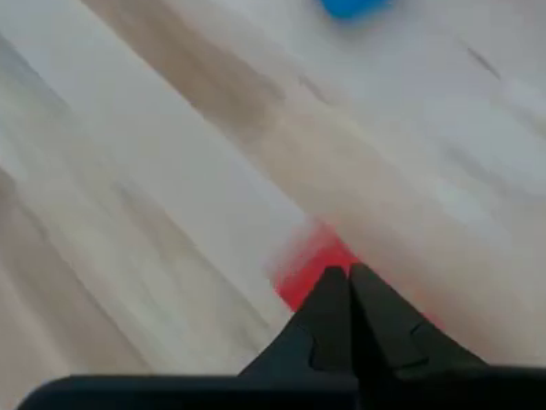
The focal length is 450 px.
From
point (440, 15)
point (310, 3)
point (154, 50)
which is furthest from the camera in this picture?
point (154, 50)

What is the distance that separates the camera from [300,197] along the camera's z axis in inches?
7.09

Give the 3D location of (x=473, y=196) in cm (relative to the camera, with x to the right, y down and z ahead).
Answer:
(7.2, -0.3, 15.6)

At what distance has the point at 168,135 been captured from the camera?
20.7 cm

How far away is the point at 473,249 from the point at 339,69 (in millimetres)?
88

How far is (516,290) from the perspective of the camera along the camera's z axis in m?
0.147

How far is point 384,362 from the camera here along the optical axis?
2.57 inches

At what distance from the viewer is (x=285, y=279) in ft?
0.584

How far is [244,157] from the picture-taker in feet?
0.628

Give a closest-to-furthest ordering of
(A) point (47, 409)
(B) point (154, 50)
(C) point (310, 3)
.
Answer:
(A) point (47, 409), (C) point (310, 3), (B) point (154, 50)

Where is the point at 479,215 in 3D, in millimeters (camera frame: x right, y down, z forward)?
(74, 4, 154)

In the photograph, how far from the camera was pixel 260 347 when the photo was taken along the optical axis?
17.9cm

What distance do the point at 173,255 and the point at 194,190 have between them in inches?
1.18

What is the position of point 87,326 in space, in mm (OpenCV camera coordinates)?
(-87, 57, 212)

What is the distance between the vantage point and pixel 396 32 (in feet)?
0.567

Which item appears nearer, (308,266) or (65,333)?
(308,266)

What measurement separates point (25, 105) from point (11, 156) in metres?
0.028

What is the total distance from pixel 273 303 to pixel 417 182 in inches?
2.92

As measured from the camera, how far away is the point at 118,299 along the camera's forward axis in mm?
207

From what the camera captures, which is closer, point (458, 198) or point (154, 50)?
point (458, 198)

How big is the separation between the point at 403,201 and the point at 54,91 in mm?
186

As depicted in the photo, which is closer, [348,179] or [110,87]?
[348,179]

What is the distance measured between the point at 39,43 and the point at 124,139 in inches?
3.23
